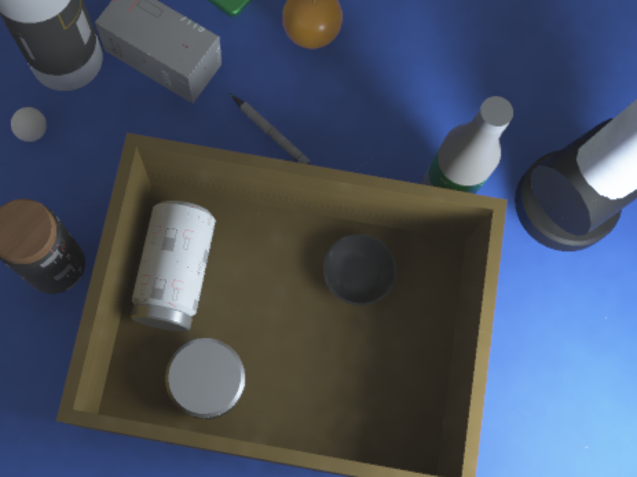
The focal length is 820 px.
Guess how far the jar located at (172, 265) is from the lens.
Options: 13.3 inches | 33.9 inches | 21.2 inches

33.9 inches

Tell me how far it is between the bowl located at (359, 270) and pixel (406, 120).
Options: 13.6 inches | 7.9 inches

7.9 inches

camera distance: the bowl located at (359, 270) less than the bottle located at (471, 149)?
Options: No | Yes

No

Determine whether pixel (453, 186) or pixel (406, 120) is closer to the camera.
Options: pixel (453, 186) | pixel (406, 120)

pixel (453, 186)

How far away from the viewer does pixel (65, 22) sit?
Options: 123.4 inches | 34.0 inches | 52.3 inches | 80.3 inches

34.0 inches

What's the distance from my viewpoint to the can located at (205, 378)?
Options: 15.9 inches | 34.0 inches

34.0 inches

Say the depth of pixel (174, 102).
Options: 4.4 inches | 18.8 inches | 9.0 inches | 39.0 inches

39.0 inches

